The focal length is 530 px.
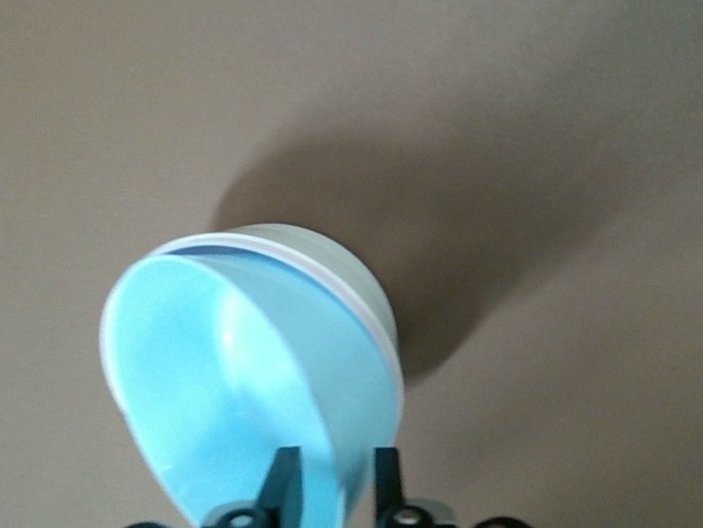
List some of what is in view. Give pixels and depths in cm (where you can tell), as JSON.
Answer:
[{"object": "pale white bowl", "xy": [367, 296]}, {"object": "blue bowl", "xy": [226, 379], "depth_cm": 22.5}]

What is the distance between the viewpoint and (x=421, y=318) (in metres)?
0.222

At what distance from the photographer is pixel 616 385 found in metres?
0.213

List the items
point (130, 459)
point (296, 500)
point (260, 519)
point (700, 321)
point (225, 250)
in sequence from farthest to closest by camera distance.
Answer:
1. point (130, 459)
2. point (700, 321)
3. point (225, 250)
4. point (296, 500)
5. point (260, 519)

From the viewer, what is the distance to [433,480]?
249mm

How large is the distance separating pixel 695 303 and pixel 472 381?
0.092 metres

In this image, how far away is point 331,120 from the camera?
207mm

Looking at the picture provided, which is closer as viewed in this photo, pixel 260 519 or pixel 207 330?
pixel 260 519

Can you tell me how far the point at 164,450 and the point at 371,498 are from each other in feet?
0.322

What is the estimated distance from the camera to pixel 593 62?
0.577 feet

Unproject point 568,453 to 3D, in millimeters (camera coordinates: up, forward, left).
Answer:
(-85, 229, -98)

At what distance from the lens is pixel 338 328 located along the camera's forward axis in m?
0.164

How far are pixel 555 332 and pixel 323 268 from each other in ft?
0.337

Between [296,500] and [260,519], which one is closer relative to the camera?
[260,519]

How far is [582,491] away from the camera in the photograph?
0.234m

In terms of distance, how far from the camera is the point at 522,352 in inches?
8.60

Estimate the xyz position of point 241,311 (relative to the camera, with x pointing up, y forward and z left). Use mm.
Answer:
(-20, 219, 45)

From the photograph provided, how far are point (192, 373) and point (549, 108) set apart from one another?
17.1 cm
